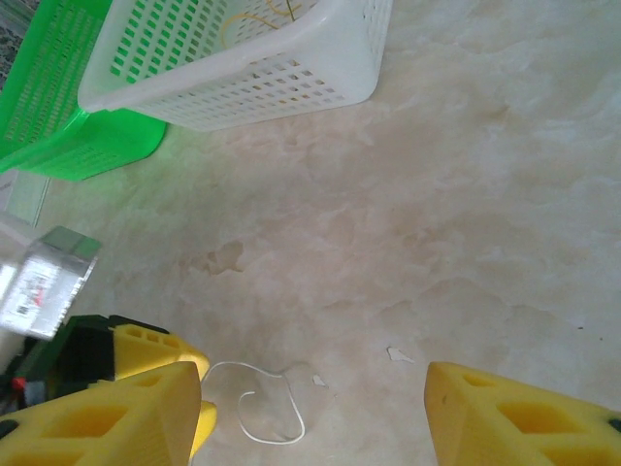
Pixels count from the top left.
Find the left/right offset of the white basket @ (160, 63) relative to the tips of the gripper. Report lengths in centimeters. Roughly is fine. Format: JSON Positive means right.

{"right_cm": -14}

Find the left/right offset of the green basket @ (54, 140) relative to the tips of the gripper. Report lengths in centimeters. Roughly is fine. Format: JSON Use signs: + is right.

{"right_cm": -23}

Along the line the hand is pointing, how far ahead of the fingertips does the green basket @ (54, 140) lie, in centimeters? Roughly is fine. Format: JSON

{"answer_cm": 27}

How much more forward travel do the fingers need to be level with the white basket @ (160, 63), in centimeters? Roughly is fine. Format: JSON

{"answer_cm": 33}

